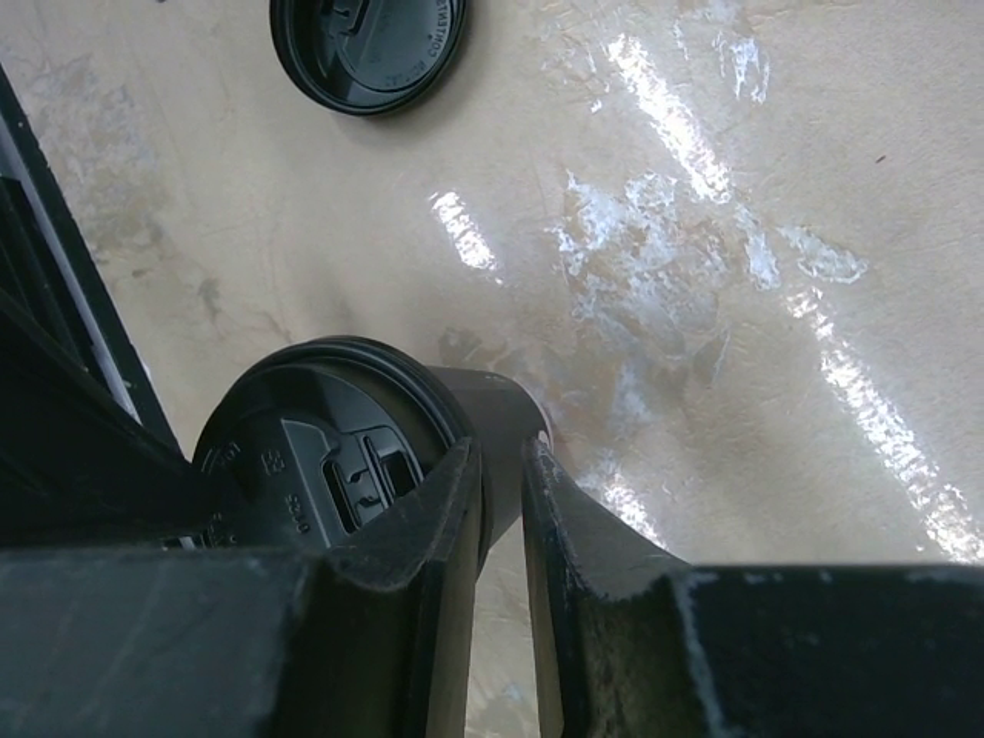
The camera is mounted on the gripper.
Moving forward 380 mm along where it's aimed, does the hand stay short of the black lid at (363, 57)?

No

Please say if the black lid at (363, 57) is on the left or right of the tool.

Left

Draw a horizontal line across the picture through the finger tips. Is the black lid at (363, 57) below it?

No

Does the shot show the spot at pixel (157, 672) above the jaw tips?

No

